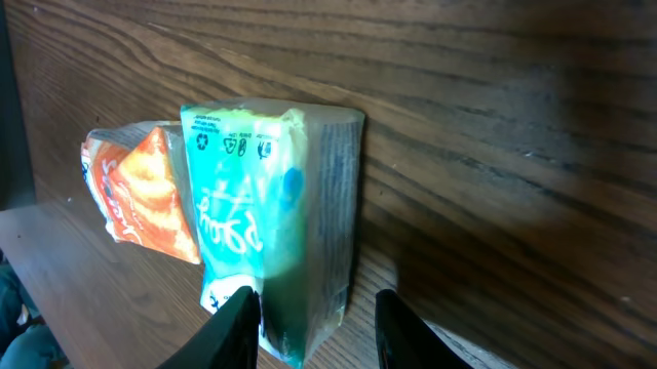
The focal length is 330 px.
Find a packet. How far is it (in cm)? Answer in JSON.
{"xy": [272, 149], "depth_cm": 7.7}
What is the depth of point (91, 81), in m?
0.198
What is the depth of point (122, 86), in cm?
17.6
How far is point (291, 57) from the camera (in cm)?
10.6
